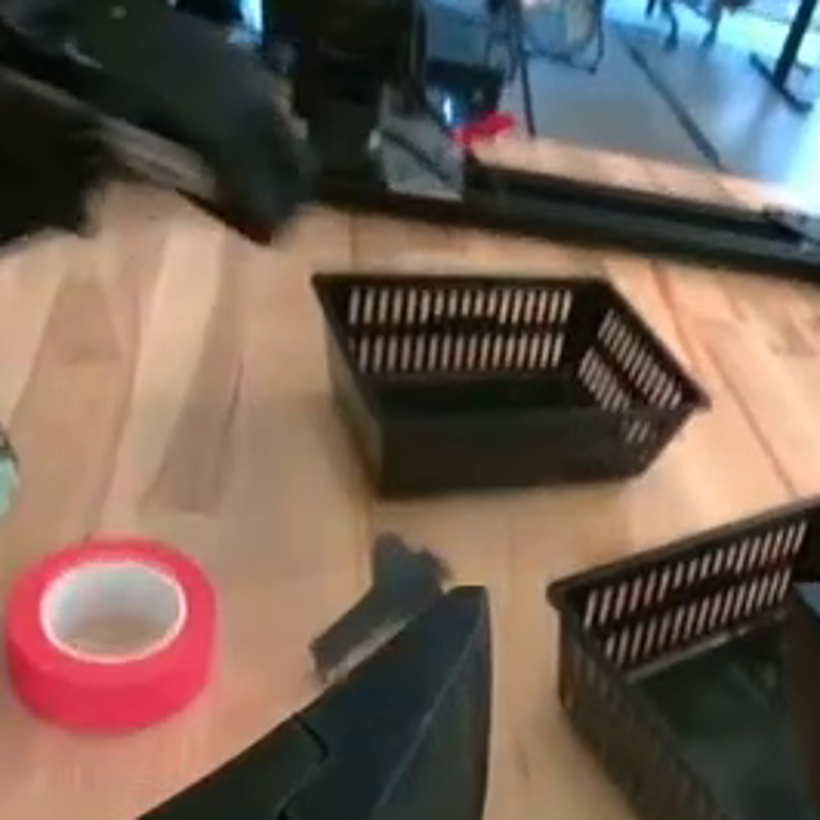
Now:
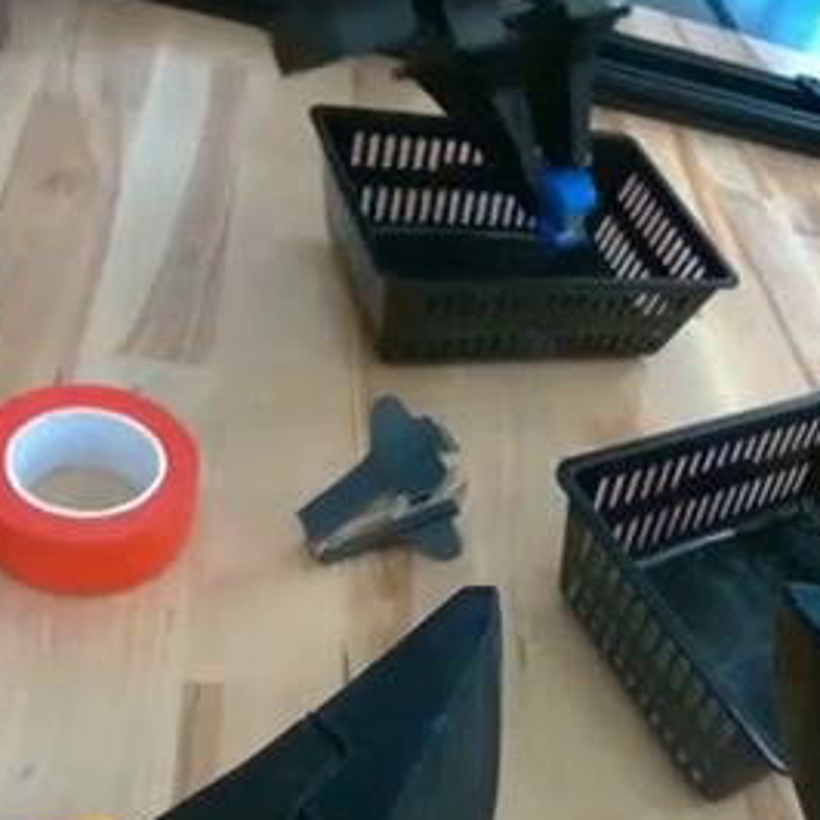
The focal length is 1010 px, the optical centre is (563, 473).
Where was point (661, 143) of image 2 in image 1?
[640, 279]
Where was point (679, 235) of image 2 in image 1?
[655, 365]
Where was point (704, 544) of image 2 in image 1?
[693, 653]
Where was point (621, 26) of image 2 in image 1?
[595, 175]
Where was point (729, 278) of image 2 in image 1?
[702, 402]
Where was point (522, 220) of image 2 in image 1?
[510, 361]
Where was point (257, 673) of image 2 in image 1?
hidden
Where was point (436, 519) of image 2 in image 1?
hidden
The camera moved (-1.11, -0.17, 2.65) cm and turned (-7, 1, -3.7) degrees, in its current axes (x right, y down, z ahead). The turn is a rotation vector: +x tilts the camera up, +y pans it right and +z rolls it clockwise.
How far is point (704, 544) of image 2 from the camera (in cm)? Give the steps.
Same point in image 1: (693, 653)
Lens distortion: small
Without the rotation = (693, 653) rotated by (7, -1, 3.7) degrees = (666, 535)
Parallax in x = 666 − 704 = -38 px
Pixels from centre = 666 − 563 = 103 px
Depth = (focal length × move right − pixels from centre × move ahead) / parallax = (1010 × (-1.11) − 103 × 2.65) / (-38) = (-1121.1 − 272.95) / (-38) = -1394.05 / (-38) = 36.7 cm
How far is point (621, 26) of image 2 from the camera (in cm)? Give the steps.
Same point in image 1: (595, 175)
Lens distortion: small
Without the rotation = (595, 175) rotated by (7, -1, 3.7) degrees = (603, 38)
Parallax in x = 603 − 621 = -18 px
Pixels from centre = 603 − 563 = 40 px
Depth = (focal length × move right − pixels from centre × move ahead) / parallax = (1010 × (-1.11) − 40 × 2.65) / (-18) = (-1121.1 − 106) / (-18) = -1227.1 / (-18) = 68.2 cm
